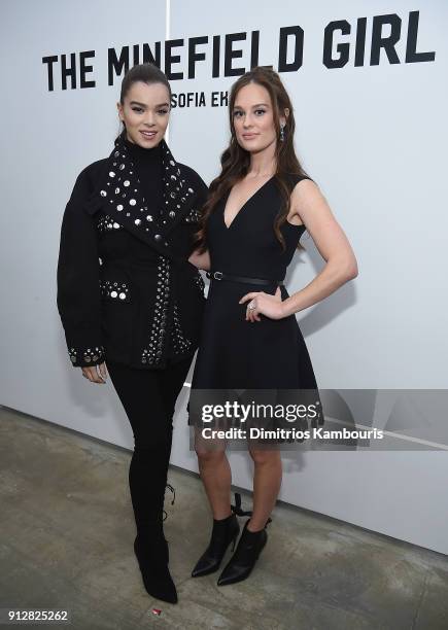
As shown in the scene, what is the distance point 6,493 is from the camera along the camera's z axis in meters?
2.38

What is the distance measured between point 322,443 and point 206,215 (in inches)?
44.2

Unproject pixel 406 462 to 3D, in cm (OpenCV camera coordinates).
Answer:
(70, 57, 207)

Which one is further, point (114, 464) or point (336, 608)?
point (114, 464)

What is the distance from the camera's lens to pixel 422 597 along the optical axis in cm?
185

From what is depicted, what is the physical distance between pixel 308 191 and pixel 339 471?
48.4 inches

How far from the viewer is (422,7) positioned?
171cm

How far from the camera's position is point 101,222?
157 cm

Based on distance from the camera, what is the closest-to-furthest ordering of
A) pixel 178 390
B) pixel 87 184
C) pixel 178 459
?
pixel 87 184 < pixel 178 390 < pixel 178 459

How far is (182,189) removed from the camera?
1676mm

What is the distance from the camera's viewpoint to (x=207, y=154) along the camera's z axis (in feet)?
7.34

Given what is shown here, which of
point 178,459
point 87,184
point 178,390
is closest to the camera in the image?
point 87,184

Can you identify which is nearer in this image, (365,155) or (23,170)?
(365,155)

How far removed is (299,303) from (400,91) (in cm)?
82

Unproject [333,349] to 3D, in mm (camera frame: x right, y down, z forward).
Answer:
(434, 137, 2137)

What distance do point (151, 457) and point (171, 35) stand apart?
1685 mm

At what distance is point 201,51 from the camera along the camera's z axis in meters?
2.15

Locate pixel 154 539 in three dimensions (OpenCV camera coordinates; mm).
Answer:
(-227, 740, 1766)

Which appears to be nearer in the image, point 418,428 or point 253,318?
point 253,318

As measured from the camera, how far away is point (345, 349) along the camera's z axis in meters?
2.11

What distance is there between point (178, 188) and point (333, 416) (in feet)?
3.74

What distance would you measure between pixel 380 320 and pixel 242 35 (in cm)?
120

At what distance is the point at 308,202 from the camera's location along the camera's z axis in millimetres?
1542
